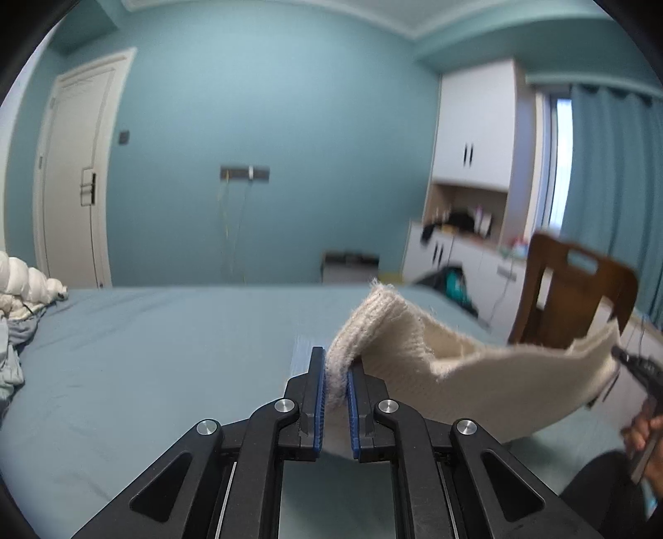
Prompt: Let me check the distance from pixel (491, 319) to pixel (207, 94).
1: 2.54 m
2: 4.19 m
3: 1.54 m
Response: 1

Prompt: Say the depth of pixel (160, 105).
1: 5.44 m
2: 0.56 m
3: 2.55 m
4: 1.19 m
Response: 4

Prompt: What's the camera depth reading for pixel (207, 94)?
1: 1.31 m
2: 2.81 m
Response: 1

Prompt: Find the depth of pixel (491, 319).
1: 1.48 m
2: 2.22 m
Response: 1

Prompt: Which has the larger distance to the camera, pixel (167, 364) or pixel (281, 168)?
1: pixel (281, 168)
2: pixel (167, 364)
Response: 1

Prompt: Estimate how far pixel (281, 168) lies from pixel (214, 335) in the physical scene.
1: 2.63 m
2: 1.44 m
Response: 2

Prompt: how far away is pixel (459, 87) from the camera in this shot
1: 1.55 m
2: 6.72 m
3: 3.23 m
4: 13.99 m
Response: 1

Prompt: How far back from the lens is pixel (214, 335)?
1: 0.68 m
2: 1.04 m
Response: 1

